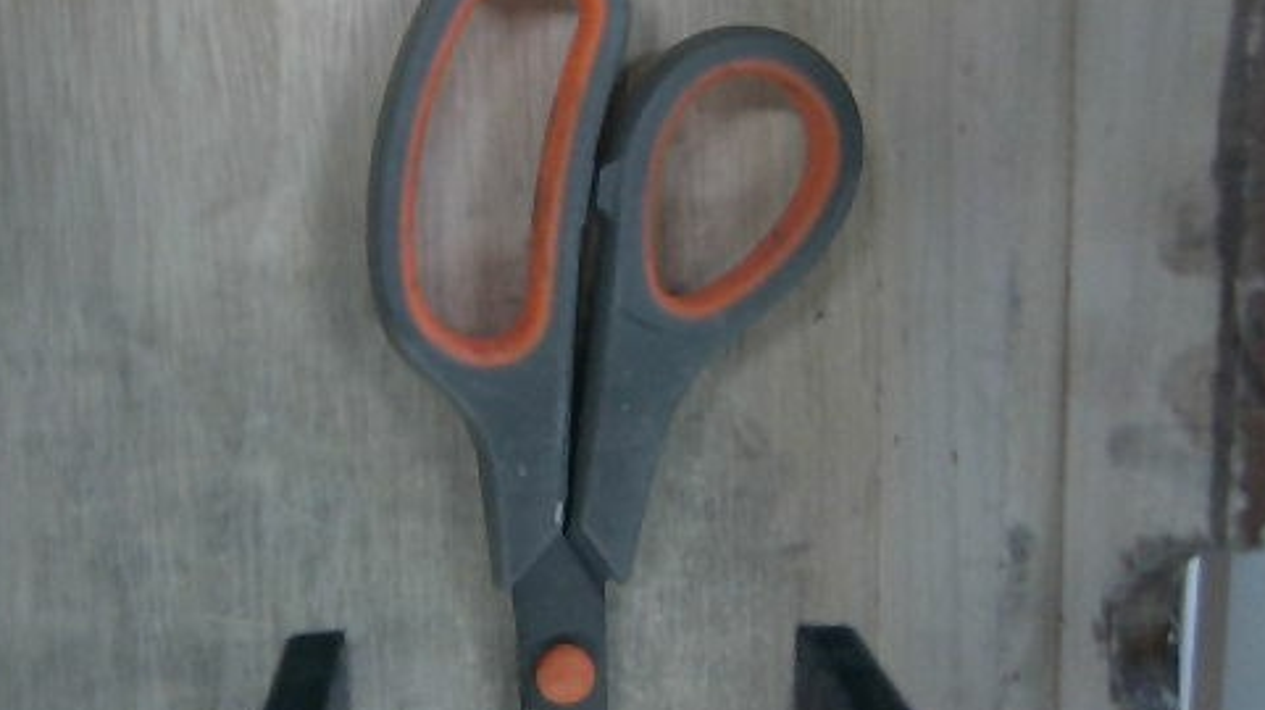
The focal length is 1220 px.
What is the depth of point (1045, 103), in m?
0.180
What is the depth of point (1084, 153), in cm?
17.1
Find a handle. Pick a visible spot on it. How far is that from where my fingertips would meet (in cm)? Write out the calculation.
Where the fingertips would meet: pixel (569, 688), depth ≈ 16.0 cm
Handle: pixel (506, 377), depth ≈ 19.3 cm
Forward = object depth - fingertip depth = 19.3 - 16.0 = 3.3 cm
Right of the fingertips ≈ -0.8 cm
Down from the fingertips ≈ -3.8 cm
Distance = sqrt(forward^2 + right^2 + down^2) = sqrt(3.3^2 + (-0.8)^2 + (-3.8)^2) = 5.1 cm
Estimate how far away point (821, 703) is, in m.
0.144
